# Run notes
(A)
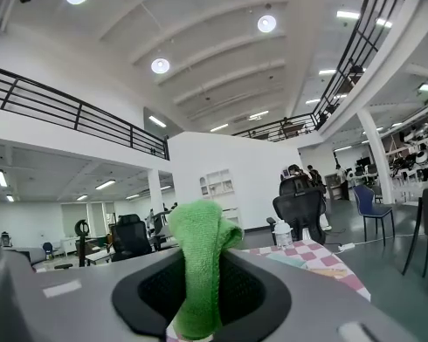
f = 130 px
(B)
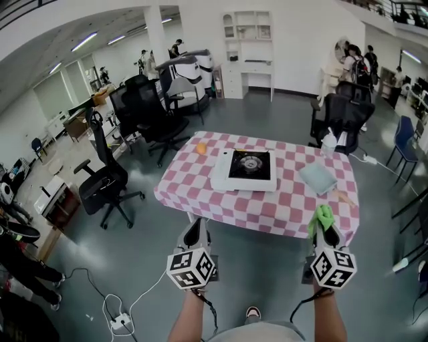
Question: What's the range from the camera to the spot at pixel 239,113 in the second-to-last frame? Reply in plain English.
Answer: 25.6 ft from the camera.

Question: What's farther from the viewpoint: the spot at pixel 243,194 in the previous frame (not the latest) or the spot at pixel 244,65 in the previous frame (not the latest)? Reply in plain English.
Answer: The spot at pixel 244,65 in the previous frame (not the latest) is farther.

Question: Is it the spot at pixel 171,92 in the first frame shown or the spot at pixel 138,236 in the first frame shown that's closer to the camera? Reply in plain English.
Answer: the spot at pixel 138,236 in the first frame shown

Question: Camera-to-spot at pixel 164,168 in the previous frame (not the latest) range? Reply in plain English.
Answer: The camera is 13.6 ft from the spot at pixel 164,168 in the previous frame (not the latest).

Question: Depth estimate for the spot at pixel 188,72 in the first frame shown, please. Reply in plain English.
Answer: Depth: 15.9 ft.

